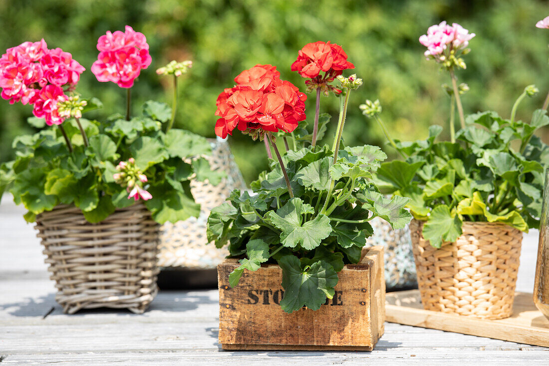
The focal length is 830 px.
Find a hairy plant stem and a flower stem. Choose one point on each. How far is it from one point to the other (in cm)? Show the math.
Hairy plant stem: pixel (336, 145), depth ≈ 100.1 cm
Flower stem: pixel (341, 125), depth ≈ 100.5 cm
Gap in the image plane ≈ 2.5 cm
Depth gap = 100.5 − 100.1 = 0.4 cm
Straight-line distance = √(gap in the image plane² + depth gap²) = √(2.5² + 0.4²) = 2.5 cm
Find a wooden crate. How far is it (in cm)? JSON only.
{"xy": [303, 325], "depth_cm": 104.6}
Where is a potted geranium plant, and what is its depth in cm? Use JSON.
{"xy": [300, 217], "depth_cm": 100.0}
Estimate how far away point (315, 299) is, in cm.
100.2
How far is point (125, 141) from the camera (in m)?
1.268
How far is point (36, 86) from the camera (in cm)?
117.7
